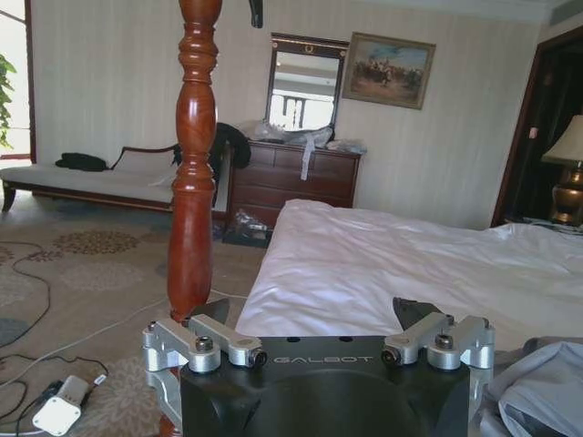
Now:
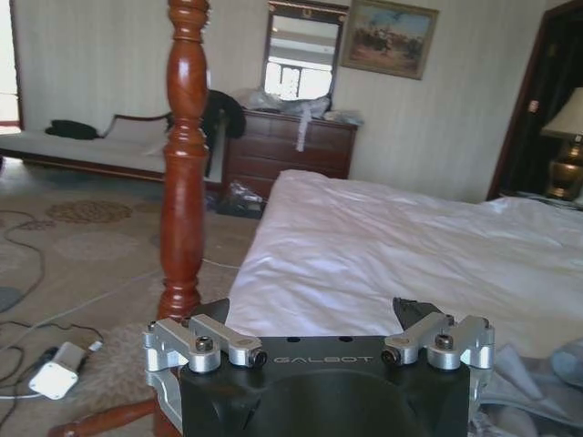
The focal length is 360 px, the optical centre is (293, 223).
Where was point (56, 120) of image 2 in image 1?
[66, 153]
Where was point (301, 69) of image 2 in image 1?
[304, 101]
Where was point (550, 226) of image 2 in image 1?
[557, 252]
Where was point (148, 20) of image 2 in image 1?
[157, 58]
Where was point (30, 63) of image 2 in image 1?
[44, 100]
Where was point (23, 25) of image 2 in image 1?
[40, 65]
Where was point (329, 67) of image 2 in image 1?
[331, 98]
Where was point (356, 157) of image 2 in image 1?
[360, 185]
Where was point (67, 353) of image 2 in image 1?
[72, 387]
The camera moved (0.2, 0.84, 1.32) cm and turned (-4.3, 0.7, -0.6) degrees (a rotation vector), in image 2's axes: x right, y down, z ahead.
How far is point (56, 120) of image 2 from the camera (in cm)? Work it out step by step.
Match in image 1: (66, 153)
Lens distortion: small
Corrected for the turn = (66, 153) rotated by (4.3, -0.7, 0.6) degrees = (57, 121)
Disparity in x = 57 - 56 = 1 px, too small to triangulate
Estimated depth ≈ 351.3 cm
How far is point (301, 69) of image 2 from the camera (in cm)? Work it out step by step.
Match in image 1: (304, 101)
Lens distortion: small
Corrected for the turn = (304, 101) rotated by (4.3, -0.7, 0.6) degrees = (301, 70)
Disparity in y = 70 - 69 = 1 px, too small to triangulate
Estimated depth ≈ 345.3 cm
